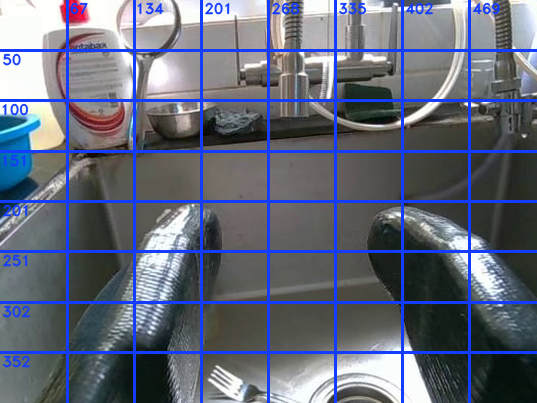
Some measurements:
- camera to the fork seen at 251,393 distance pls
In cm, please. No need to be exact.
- 43 centimetres
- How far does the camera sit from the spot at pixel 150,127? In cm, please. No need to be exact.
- 49 centimetres
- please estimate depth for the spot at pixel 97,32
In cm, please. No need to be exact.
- 44 centimetres
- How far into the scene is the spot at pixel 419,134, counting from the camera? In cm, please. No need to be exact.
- 51 centimetres
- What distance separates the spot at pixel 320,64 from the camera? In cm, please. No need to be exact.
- 47 centimetres
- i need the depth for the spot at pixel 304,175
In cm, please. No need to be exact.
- 52 centimetres
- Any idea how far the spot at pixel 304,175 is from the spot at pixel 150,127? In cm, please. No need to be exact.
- 20 centimetres
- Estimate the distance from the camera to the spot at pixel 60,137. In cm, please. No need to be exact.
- 48 centimetres
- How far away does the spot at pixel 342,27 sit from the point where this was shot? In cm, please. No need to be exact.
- 49 centimetres
